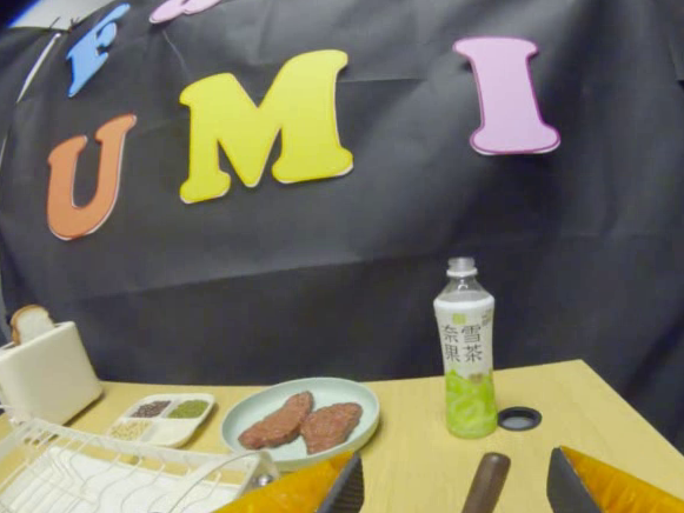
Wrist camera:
Query: Find which of the green drink bottle at 467,358 and the pale green plate at 354,397 lies farther from the camera.
Result: The pale green plate
Query: Find which of the small divided condiment tray at 165,418 and the point at 510,338 lies farther from the camera.
Result: The point at 510,338
Query: Find which of the point at 449,298 and the point at 213,222 lies farther from the camera.
Result: The point at 213,222
Query: Tell me the distance from the viewpoint to the point at 513,199.
Result: Around 61.4 centimeters
